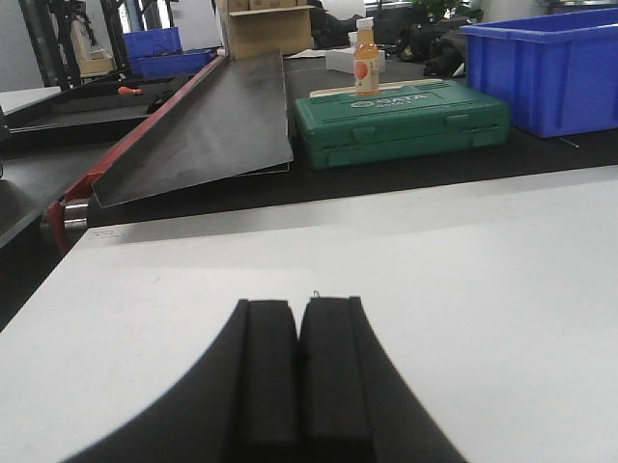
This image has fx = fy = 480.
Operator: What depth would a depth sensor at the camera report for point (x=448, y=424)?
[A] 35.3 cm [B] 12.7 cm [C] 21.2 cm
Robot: A
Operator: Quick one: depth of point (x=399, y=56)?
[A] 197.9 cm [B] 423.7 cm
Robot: A
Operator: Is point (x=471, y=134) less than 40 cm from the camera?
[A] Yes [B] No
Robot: B
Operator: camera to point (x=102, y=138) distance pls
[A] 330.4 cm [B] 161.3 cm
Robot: B
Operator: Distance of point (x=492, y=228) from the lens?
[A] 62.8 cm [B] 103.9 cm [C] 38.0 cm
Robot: A
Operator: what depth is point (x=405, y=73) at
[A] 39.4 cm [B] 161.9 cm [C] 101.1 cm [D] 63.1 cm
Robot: B
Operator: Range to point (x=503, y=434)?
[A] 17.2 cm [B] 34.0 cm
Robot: B
